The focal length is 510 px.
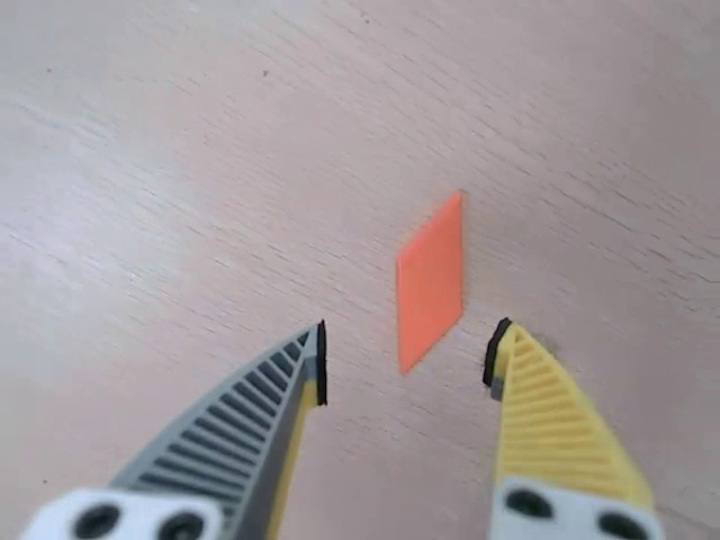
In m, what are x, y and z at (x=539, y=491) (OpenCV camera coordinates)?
(0.028, 0.033, 0.075)

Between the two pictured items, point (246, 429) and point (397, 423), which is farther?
point (397, 423)

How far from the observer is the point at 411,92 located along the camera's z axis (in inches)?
7.14

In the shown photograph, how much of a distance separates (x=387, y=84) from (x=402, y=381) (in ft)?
0.38

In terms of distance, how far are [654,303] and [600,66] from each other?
0.09 metres

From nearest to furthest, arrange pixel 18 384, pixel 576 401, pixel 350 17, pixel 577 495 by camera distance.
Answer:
pixel 577 495 < pixel 576 401 < pixel 350 17 < pixel 18 384

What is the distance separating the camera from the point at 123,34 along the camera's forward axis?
0.579 feet

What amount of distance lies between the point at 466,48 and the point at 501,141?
34mm

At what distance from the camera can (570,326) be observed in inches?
8.05

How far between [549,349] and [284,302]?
10.8 cm

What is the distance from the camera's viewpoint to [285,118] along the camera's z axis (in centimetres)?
18.3

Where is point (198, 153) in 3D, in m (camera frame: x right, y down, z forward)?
(-0.054, -0.040, 0.187)

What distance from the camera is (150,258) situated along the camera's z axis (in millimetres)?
197

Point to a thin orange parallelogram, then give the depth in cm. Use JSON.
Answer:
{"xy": [430, 282], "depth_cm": 19.4}

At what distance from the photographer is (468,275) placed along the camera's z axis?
19.9 centimetres

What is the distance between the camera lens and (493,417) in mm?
215

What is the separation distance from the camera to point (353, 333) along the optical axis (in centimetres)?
20.5

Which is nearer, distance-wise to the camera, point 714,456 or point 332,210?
point 332,210
